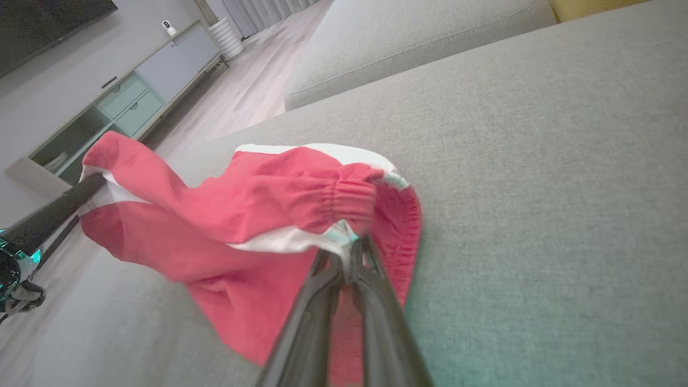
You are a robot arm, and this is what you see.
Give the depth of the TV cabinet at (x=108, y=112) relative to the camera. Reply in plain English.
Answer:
The camera is 179.3 centimetres from the TV cabinet at (x=108, y=112).
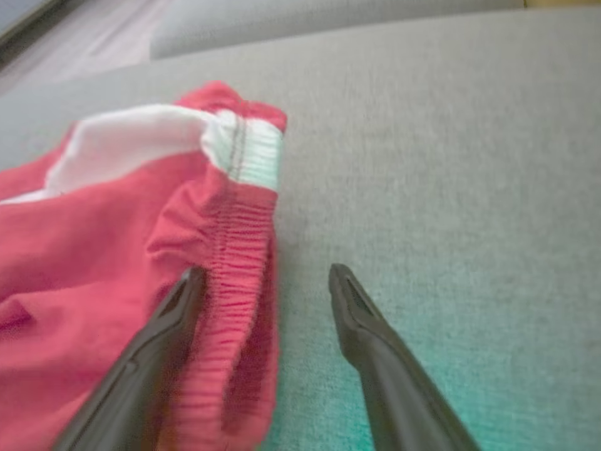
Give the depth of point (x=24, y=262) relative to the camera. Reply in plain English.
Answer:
The camera is 10.6 centimetres from point (x=24, y=262).
